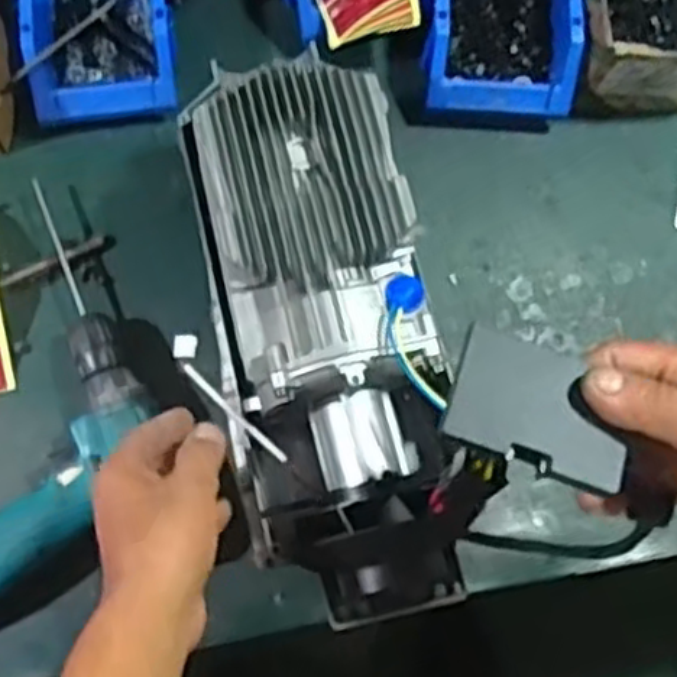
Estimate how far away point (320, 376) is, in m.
0.541
